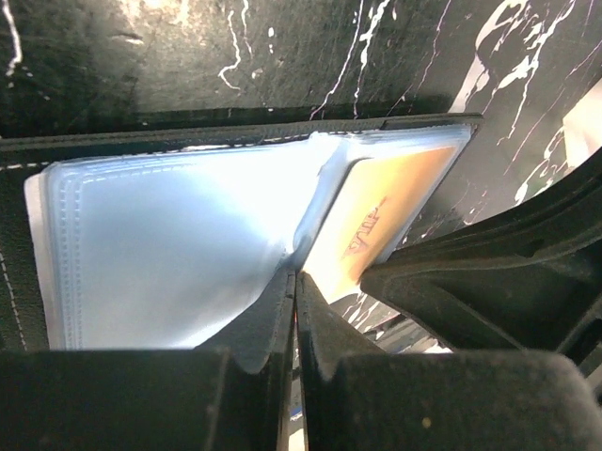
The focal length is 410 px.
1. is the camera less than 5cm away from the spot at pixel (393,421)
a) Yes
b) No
a
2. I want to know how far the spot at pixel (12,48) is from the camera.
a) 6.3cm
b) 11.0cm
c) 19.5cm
a
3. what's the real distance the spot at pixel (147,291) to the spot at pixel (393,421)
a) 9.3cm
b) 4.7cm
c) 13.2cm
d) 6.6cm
a
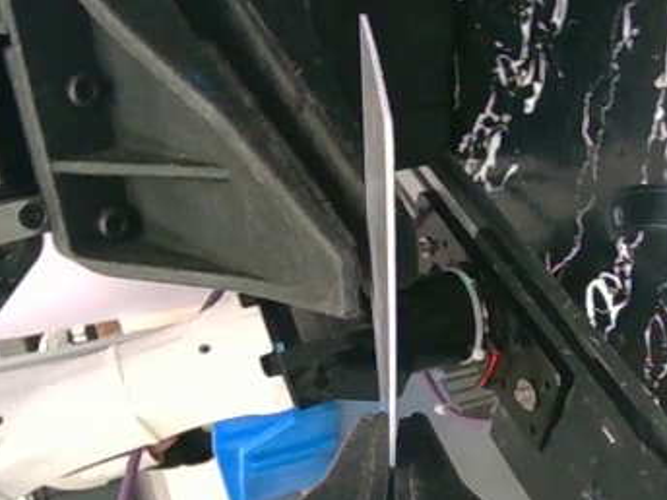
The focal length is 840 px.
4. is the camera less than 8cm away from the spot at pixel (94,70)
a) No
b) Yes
a
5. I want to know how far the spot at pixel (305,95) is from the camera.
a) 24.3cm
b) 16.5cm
b
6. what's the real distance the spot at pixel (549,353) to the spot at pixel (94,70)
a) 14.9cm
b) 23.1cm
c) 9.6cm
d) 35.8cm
d
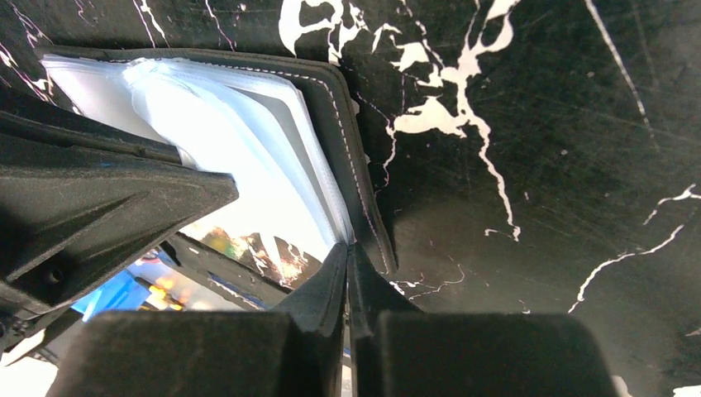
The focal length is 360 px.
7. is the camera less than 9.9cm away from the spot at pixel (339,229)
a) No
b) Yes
a
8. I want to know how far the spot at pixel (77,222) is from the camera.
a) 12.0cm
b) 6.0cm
a
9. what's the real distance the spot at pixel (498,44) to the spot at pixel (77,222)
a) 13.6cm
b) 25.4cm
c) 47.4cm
a
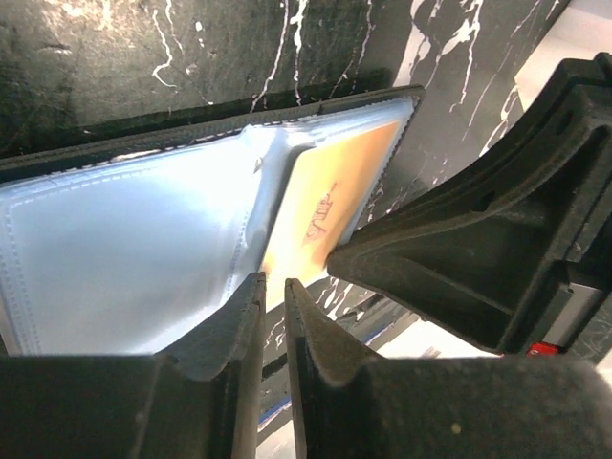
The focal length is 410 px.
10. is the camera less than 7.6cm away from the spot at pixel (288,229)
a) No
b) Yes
a
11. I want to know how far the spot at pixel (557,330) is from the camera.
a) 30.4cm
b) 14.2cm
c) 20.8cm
b
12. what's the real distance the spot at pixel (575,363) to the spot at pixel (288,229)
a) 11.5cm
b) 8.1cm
a
